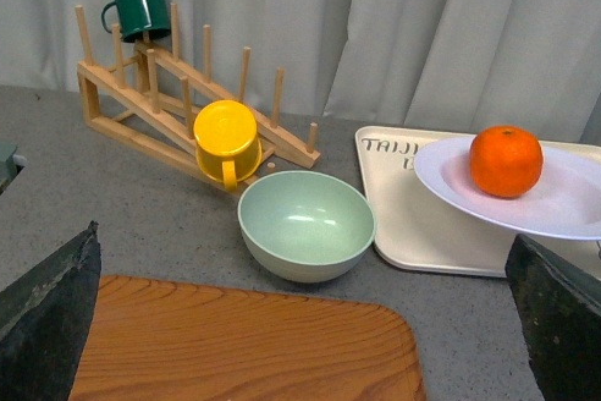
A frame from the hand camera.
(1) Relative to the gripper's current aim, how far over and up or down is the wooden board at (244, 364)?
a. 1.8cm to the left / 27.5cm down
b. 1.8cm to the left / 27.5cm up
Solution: a
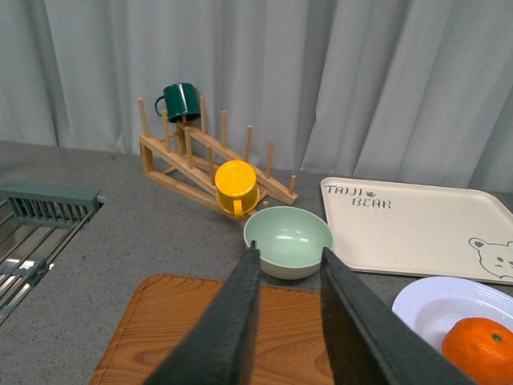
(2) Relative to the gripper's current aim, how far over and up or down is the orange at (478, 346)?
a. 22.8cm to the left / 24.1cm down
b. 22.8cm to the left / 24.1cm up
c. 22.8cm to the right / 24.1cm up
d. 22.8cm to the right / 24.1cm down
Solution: d
